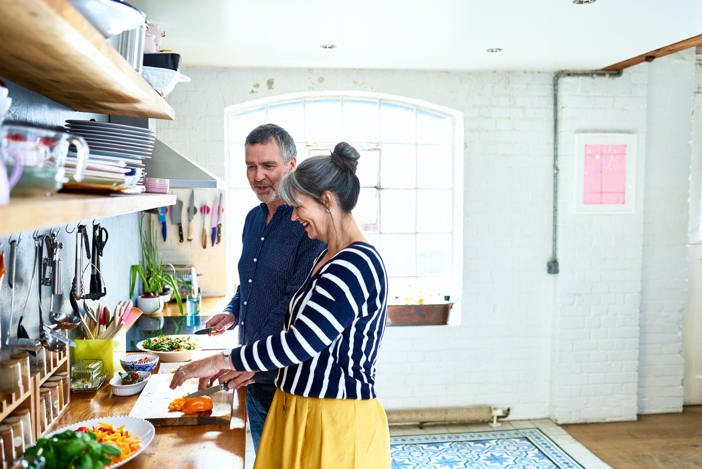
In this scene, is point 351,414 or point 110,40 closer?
point 110,40

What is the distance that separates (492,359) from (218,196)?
99.8 inches

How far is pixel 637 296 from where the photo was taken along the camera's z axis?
4.41 metres

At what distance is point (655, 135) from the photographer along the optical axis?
4.42m

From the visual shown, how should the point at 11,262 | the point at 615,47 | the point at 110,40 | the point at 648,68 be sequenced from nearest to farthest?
1. the point at 110,40
2. the point at 11,262
3. the point at 615,47
4. the point at 648,68

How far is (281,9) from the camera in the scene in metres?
2.76

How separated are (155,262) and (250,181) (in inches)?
84.8

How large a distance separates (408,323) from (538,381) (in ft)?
3.91

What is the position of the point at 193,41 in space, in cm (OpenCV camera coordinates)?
(-96, -117, 337)

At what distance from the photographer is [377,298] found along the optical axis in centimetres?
164

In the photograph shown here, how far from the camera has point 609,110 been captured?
4309 millimetres

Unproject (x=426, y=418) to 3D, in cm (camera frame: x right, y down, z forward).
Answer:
(59, 144, 435)

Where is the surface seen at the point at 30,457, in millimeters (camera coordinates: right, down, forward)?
(-646, 449, 1119)

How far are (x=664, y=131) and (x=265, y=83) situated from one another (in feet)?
10.4

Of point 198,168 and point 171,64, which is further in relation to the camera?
point 198,168

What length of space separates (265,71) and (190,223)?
128 centimetres

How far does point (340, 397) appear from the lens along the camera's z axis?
5.55 ft

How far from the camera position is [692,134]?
454 centimetres

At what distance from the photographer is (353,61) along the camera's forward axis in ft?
13.0

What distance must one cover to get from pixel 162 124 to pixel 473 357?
301cm

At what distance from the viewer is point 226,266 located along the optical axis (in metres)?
4.29

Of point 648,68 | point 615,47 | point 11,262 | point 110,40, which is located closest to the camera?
point 110,40
